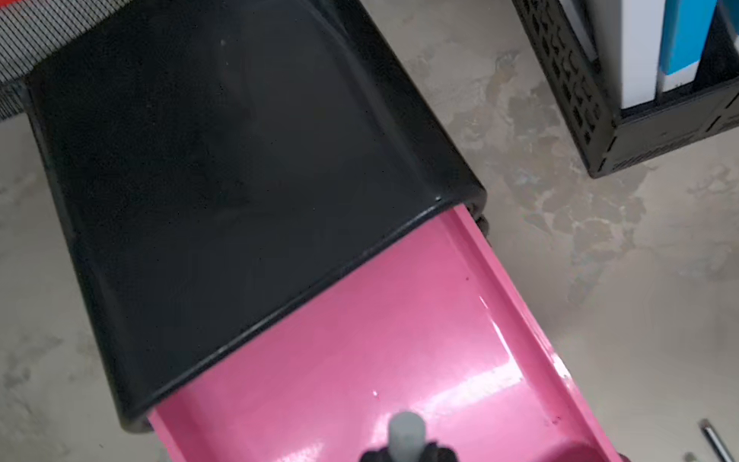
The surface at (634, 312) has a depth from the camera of 34.8 centimeters.
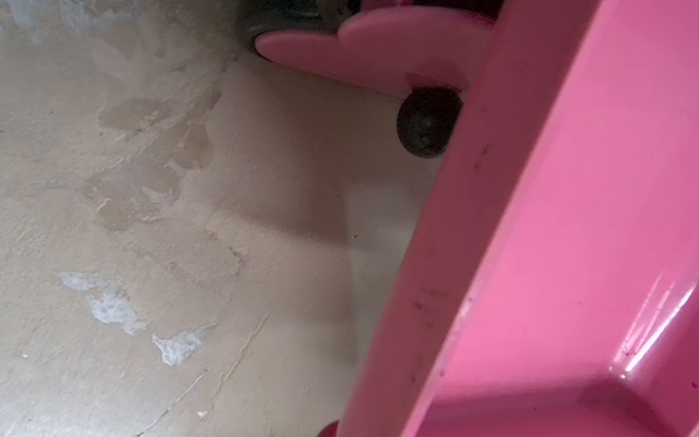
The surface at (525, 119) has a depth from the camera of 10.5 centimeters.
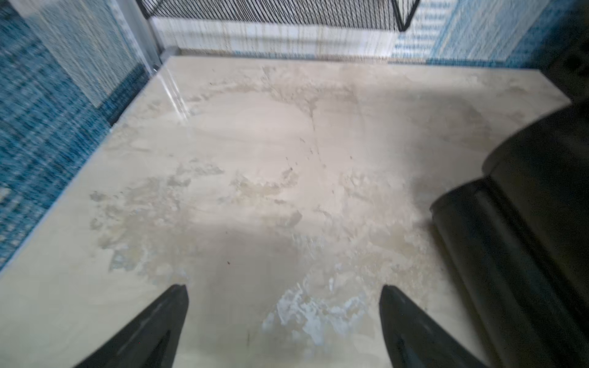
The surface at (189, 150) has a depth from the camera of 24.3 centimeters.
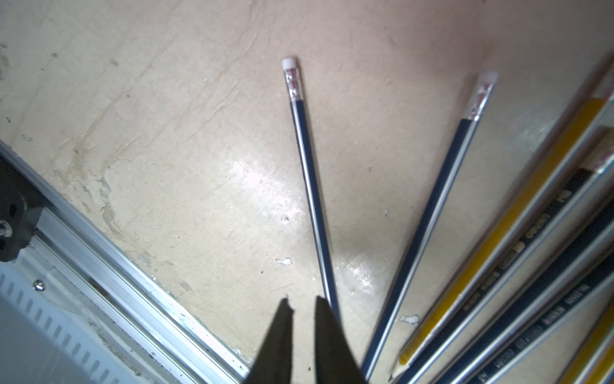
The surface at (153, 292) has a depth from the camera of 16.5 centimeters.
